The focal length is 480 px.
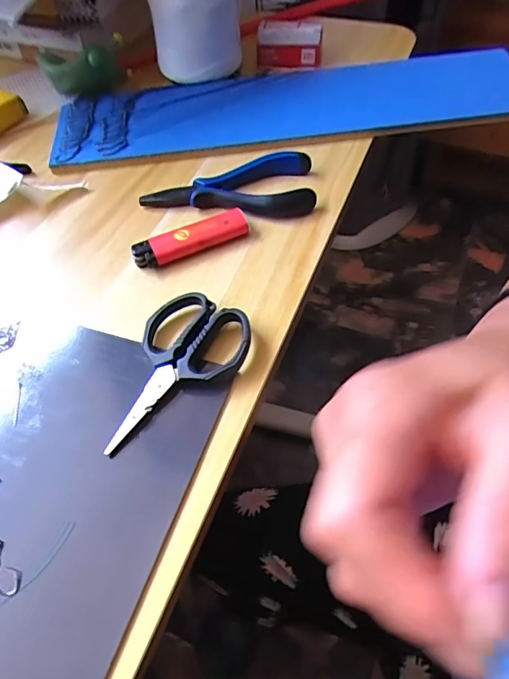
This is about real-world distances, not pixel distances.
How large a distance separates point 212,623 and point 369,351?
70.4cm

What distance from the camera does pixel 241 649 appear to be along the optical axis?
32.81 inches

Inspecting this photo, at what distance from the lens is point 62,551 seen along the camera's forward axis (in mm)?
215

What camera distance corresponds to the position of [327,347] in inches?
51.16

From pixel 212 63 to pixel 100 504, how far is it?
1.261ft

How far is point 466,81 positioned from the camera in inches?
19.82

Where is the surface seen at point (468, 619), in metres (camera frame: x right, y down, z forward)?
(0.053, 0.070, 0.119)

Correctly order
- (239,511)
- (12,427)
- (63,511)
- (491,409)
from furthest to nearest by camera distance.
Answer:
(239,511), (12,427), (63,511), (491,409)

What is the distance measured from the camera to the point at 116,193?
0.358 metres

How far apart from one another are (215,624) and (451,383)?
0.840 meters

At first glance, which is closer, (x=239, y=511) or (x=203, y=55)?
(x=203, y=55)

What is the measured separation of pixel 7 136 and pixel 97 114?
8.4 centimetres

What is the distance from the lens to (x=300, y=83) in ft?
1.502

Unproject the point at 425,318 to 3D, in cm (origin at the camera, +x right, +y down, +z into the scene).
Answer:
(46.8, -5.6, 130.9)

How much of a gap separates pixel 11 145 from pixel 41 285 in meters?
0.185

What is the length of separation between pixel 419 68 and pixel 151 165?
277mm

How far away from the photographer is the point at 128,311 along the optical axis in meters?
0.289

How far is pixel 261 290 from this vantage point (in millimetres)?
298

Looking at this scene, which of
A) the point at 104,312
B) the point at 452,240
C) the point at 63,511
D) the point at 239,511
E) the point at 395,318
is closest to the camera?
the point at 63,511

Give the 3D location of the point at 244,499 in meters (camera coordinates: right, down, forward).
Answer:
(-0.011, 0.180, 0.539)

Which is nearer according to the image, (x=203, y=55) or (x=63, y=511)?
(x=63, y=511)

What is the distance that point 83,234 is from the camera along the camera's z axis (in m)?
0.337

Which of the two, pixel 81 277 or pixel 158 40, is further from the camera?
pixel 158 40
